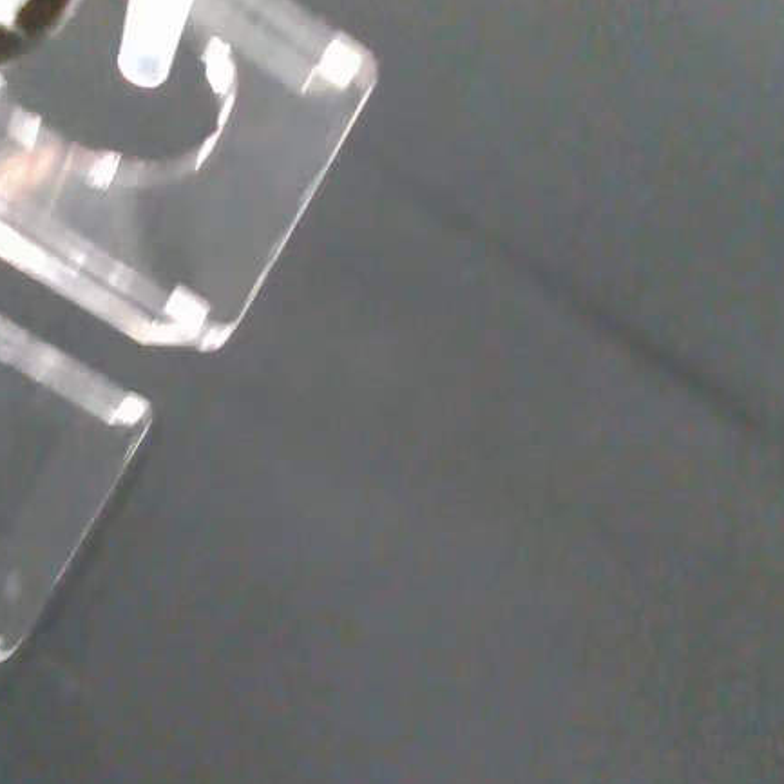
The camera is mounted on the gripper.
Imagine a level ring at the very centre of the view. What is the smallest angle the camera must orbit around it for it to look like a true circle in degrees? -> 38
